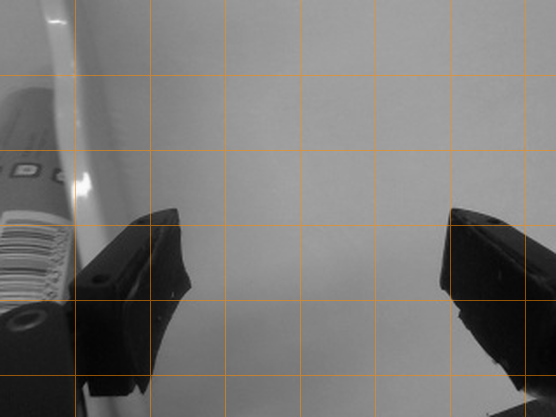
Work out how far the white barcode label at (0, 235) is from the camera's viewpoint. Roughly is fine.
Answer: It's roughly 6 in from the lens.
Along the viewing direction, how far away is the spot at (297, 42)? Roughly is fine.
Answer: About 13 in.
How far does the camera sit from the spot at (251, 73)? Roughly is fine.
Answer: Somewhere near 12 in.
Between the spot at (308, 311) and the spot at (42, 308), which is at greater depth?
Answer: It would be the spot at (308, 311).
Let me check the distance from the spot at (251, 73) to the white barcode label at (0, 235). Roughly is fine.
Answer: Approximately 9 in.
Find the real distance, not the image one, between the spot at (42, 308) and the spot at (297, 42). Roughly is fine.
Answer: Looks like 12 in.
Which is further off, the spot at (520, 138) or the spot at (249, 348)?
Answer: The spot at (520, 138), by depth.
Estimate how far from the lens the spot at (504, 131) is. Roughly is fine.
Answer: Maybe 14 in.
